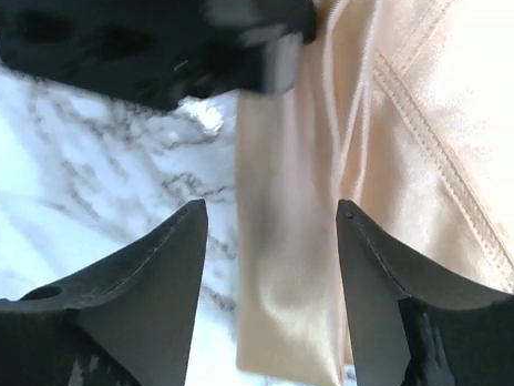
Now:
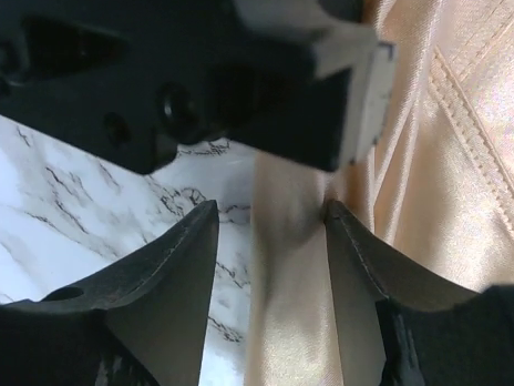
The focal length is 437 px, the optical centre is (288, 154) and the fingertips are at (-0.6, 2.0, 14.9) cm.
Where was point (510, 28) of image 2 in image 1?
[437, 30]
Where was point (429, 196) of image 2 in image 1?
[383, 170]
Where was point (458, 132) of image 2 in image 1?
[402, 115]
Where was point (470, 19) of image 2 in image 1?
[405, 25]
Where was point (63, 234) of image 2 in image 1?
[78, 220]
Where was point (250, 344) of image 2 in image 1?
[242, 314]
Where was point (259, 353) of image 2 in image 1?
[253, 323]
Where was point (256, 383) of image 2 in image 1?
[250, 348]
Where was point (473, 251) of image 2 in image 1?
[424, 214]
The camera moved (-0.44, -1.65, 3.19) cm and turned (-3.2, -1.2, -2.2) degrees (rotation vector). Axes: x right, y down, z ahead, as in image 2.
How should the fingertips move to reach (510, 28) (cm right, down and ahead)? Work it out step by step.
In image 1: (437, 30)
Lens distortion: small
With the camera's turn undone = (437, 30) rotated by (3.2, 1.2, 2.2) degrees = (455, 8)
Parallax in x = 455 - 510 = -55 px
Pixels from centre = 455 - 288 = 167 px
Depth = (focal length × move right - pixels from centre × move ahead) / parallax = (437 × (-0.44) - 167 × 3.19) / (-55) = (-192.28 - 532.73) / (-55) = -725.01 / (-55) = 13.2 cm
Right of the camera = (x - centre x) × depth / focal length = (510 - 288) × 13.2 / 437 = 6.7 cm
Down from the camera = (y - centre y) × depth / focal length = (28 - 154) × 13.2 / 437 = -3.8 cm
From the fingertips = (right, down, depth) - fingertips = (6.7, -3.8, 13.2) - (-0.6, 2.0, 14.9) = (7.3, -5.8, -1.7) cm
Would closing now pinch that exact spot? no
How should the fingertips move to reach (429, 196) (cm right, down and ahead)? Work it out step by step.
In image 1: (383, 170)
Lens distortion: small
With the camera's turn undone = (383, 170) rotated by (3.2, 1.2, 2.2) degrees = (392, 149)
Parallax in y = 149 - 196 = -47 px
Pixels from centre = 149 - 154 = -5 px
Depth = (focal length × move down - pixels from centre × move ahead) / parallax = (437 × (-1.65) - (-5) × 3.19) / (-47) = (-721.05 - (-15.95)) / (-47) = -705.1 / (-47) = 15.0 cm
Right of the camera = (x - centre x) × depth / focal length = (429 - 288) × 15.0 / 437 = 4.8 cm
Down from the camera = (y - centre y) × depth / focal length = (196 - 154) × 15.0 / 437 = 1.4 cm
From the fingertips = (right, down, depth) - fingertips = (4.8, 1.4, 15.0) - (-0.6, 2.0, 14.9) = (5.4, -0.6, 0.1) cm
Would closing now pinch that exact spot? no
